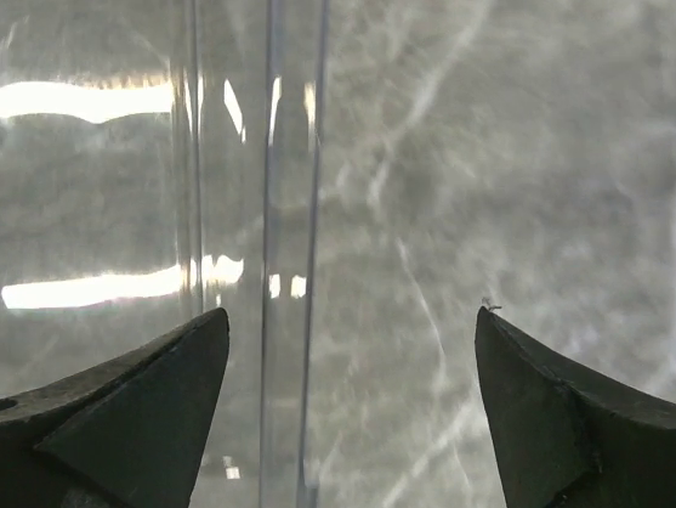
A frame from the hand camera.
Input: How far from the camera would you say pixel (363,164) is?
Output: I'd say 20.9 cm.
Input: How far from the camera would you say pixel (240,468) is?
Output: I'd say 26.3 cm.
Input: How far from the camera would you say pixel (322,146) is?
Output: I'd say 20.7 cm.
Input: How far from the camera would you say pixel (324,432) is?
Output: I'd say 25.4 cm.
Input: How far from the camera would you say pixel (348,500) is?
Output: I'd say 26.8 cm.
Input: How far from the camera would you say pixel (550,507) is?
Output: I'd say 8.4 cm.
